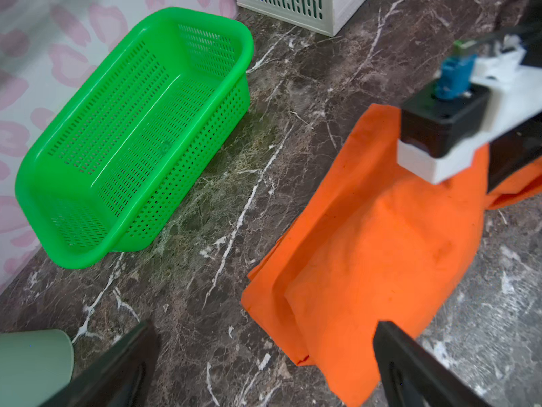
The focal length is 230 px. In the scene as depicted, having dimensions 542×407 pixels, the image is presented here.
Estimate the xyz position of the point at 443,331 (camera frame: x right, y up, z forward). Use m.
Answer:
(0.168, -0.117, 0.224)

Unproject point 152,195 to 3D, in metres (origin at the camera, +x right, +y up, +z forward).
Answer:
(-0.150, 0.009, 0.284)

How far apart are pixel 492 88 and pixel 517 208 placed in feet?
0.640

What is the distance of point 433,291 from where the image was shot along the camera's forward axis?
17.9 cm

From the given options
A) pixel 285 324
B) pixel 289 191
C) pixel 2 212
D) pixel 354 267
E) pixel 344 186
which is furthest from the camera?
pixel 2 212

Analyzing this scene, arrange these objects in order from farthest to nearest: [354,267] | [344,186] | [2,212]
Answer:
[2,212], [344,186], [354,267]

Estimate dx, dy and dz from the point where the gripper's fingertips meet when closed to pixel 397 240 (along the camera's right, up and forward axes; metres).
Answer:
(0.104, 0.022, 0.092)

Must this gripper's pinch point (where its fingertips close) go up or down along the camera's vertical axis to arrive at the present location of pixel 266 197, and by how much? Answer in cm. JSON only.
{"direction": "up", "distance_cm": 5.7}

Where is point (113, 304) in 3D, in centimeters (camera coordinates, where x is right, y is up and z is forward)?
(-23.4, -14.0, 33.5)

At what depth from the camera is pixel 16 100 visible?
1.062 feet

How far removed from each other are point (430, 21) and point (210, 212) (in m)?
0.433

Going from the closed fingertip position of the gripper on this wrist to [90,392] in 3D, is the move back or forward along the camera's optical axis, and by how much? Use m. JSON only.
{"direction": "back", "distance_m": 0.040}

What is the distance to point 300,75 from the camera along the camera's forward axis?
1.256ft

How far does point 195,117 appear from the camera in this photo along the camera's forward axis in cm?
27.7

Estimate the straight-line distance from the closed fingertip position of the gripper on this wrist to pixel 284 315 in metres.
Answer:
0.175

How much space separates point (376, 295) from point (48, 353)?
1.375 feet

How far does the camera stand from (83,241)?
307mm

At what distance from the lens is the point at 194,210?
0.351m

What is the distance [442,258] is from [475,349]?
11.2 cm

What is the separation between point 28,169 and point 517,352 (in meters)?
0.624

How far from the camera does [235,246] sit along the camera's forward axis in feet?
1.025

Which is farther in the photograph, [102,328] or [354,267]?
[102,328]

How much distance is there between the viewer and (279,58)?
1.350ft

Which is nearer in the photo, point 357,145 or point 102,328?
point 357,145

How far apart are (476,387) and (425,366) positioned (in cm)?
21.7

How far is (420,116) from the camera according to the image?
0.415 ft
